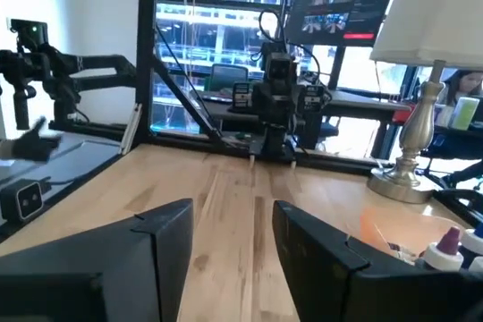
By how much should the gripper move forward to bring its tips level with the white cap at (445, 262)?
121mm
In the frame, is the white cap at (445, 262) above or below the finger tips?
Below
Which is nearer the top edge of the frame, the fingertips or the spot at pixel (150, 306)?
The fingertips
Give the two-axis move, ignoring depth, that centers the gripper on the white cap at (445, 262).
Right by 207mm; down by 123mm
